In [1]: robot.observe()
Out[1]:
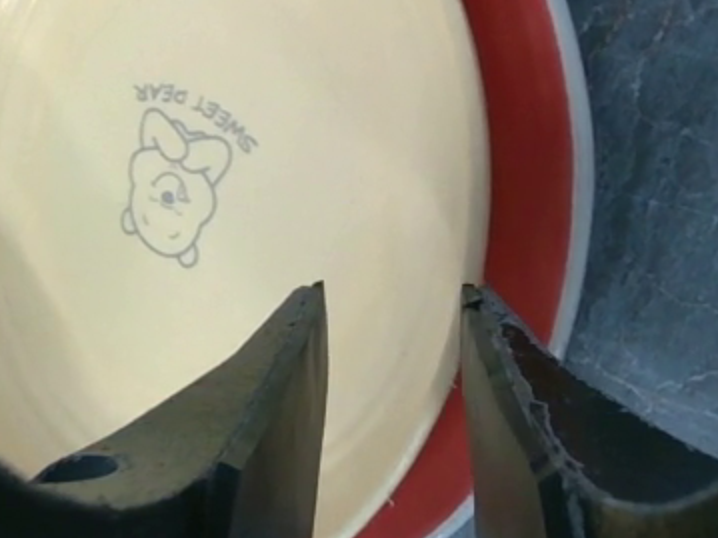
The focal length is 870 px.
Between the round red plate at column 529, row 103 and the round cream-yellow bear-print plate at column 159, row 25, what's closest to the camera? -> round red plate
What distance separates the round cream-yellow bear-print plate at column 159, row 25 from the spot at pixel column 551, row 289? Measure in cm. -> 12.6
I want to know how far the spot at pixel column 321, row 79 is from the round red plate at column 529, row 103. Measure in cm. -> 5.4
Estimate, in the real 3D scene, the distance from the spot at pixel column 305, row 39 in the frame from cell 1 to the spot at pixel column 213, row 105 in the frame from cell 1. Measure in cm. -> 3.3
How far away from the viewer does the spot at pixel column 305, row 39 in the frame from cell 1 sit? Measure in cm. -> 19.3
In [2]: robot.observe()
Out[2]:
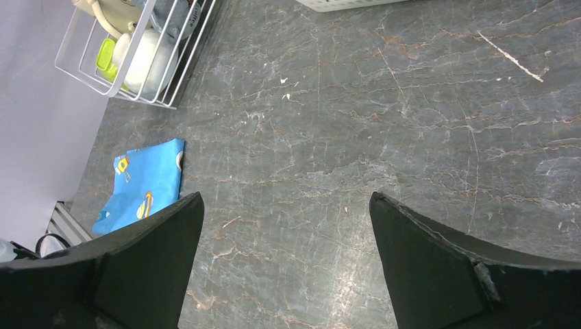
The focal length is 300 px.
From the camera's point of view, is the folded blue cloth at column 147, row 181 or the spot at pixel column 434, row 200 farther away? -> folded blue cloth at column 147, row 181
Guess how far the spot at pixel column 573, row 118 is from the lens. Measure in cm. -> 21.0
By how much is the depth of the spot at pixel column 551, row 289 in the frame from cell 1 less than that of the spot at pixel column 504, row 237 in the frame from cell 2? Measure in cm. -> 5.8
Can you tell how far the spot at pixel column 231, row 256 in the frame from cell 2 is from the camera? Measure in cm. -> 36.3
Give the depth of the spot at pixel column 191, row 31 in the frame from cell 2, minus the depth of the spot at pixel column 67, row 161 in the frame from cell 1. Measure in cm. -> 21.6
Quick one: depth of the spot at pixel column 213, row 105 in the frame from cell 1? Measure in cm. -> 21.4
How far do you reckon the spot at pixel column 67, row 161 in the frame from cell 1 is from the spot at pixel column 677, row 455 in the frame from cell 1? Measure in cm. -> 20.6
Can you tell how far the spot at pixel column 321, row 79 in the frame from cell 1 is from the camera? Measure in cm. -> 19.2
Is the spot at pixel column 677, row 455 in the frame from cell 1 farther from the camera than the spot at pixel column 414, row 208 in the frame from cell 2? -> no
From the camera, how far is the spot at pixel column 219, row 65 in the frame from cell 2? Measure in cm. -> 46.0
